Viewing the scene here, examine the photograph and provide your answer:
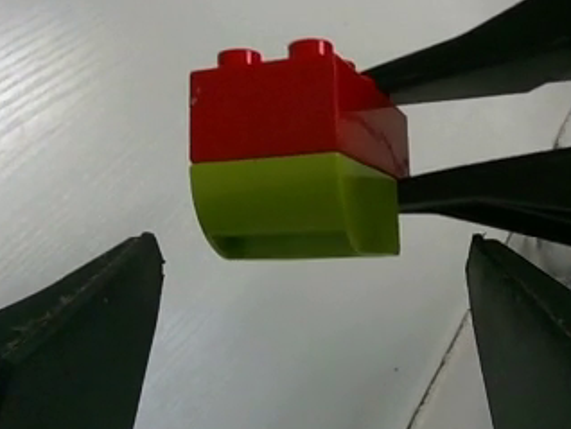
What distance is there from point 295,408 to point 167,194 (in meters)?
0.147

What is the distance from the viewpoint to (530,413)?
0.102 metres

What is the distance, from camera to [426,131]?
21.63 inches

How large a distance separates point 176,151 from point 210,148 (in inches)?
10.17

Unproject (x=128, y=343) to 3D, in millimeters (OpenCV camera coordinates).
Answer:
(-28, 23, 133)

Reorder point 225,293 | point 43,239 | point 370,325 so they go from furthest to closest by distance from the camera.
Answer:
point 370,325 → point 225,293 → point 43,239

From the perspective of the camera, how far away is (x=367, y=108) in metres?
0.153

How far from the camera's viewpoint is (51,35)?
0.356 meters

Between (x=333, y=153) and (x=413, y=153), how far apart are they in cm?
41.4

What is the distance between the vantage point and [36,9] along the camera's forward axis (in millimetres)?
353

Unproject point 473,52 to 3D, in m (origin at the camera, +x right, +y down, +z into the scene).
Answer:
(0.045, -0.039, 0.165)

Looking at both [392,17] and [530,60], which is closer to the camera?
[530,60]

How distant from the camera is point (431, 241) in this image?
1.745ft

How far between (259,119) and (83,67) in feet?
0.834

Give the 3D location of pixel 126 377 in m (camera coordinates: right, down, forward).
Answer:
(-0.029, 0.029, 0.132)

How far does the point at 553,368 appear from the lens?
9.0cm

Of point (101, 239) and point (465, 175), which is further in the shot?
point (101, 239)

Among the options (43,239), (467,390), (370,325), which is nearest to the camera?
(43,239)

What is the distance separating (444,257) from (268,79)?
427 mm

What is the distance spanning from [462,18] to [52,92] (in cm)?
39.6

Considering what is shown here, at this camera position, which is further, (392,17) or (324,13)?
(392,17)

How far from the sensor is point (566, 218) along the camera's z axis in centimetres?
17.7

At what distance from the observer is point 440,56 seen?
0.557 feet
